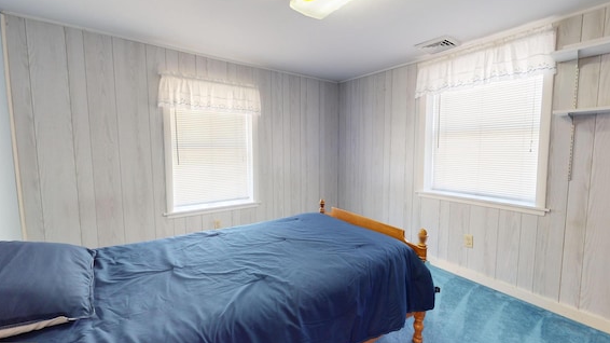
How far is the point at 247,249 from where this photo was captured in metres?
1.70

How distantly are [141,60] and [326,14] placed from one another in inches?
72.1

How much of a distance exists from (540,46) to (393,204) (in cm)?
204

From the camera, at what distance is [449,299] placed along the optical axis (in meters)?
2.21

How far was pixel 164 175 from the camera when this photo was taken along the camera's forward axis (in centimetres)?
275

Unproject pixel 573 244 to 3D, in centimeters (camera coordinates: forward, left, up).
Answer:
(190, -208, -56)

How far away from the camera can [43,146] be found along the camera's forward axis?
225 cm

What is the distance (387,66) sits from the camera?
122 inches

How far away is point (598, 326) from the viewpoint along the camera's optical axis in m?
1.78

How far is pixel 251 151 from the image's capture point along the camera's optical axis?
3.29 meters

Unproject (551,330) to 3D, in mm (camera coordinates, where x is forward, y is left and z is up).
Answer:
(1791, -1777, -1144)

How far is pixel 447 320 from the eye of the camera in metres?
1.94

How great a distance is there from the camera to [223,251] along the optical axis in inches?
65.8

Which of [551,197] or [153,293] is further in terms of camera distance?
[551,197]

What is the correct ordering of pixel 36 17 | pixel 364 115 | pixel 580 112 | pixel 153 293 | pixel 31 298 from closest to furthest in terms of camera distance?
pixel 31 298 → pixel 153 293 → pixel 580 112 → pixel 36 17 → pixel 364 115

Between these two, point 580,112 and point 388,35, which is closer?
point 580,112

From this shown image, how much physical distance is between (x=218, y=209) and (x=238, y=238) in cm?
129

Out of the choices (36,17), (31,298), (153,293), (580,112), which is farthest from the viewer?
(36,17)

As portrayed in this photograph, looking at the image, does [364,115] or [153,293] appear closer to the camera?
[153,293]

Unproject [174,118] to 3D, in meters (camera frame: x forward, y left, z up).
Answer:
(2.80, 1.34, 0.55)

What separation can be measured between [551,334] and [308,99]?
3.32 metres

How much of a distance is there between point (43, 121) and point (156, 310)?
2.12 meters

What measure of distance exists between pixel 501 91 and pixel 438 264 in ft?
6.13
